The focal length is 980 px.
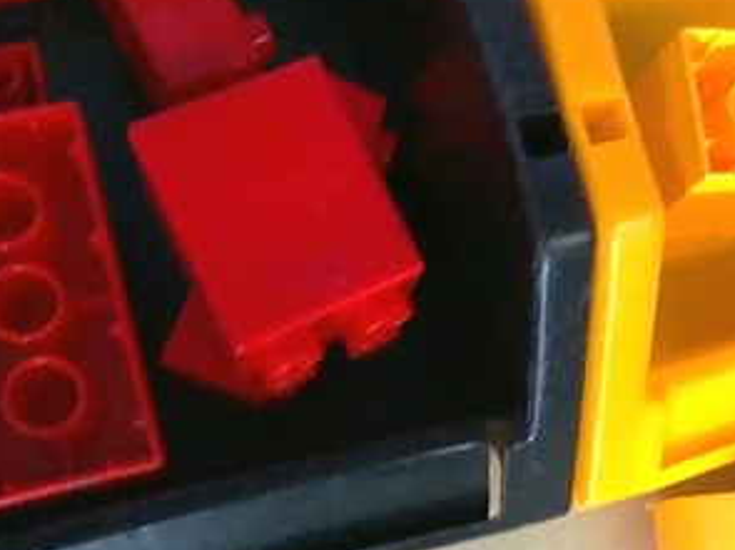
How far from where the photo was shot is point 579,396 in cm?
16.1

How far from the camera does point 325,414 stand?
0.675 ft

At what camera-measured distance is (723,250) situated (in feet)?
0.745

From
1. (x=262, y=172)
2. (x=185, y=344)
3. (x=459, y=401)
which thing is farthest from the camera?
(x=459, y=401)

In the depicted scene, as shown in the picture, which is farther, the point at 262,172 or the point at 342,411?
the point at 342,411

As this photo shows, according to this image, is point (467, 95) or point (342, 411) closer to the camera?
point (467, 95)

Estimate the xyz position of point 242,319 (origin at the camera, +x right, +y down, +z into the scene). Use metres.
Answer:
(-0.018, 0.007, 0.148)

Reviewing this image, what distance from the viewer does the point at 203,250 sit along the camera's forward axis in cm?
15.0

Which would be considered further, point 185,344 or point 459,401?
point 459,401

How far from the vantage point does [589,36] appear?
15.2 centimetres

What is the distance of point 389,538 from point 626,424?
47 millimetres

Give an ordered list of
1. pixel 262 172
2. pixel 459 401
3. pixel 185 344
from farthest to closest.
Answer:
pixel 459 401 → pixel 185 344 → pixel 262 172

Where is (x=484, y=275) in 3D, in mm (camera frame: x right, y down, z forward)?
(20, 0, 169)

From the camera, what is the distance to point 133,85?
223 millimetres

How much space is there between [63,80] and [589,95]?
0.401 ft

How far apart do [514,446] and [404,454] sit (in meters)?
0.019

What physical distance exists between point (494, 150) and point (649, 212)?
0.085 ft

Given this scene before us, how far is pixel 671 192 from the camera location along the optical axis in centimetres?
19.7

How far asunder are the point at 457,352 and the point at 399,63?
0.189 ft

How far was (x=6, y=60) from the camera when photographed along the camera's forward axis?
197 millimetres

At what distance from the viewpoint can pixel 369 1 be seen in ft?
0.691

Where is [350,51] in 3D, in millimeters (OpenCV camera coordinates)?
(-3, -50, 231)

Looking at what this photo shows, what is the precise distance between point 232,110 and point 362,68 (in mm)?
78
